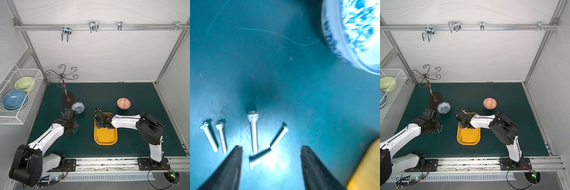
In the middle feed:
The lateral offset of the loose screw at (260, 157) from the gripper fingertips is 15 mm to the left.
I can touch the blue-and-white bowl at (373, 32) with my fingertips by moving 128 mm to the right, 90 mm up and 89 mm forward.
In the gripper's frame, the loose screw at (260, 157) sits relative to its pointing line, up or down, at 42 mm down.
